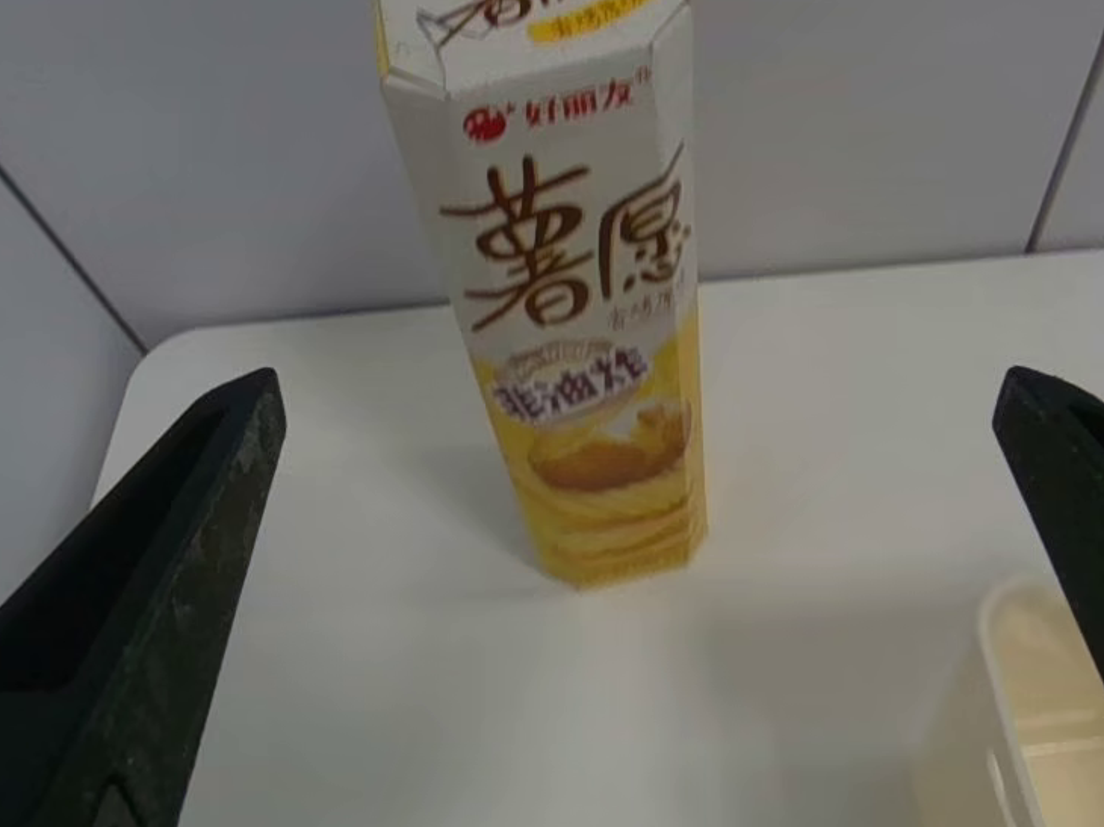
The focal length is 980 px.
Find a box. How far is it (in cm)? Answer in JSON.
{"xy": [534, 12], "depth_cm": 18.1}
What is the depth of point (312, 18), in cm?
32.0
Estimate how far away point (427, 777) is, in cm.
32.6
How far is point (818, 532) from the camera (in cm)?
35.2
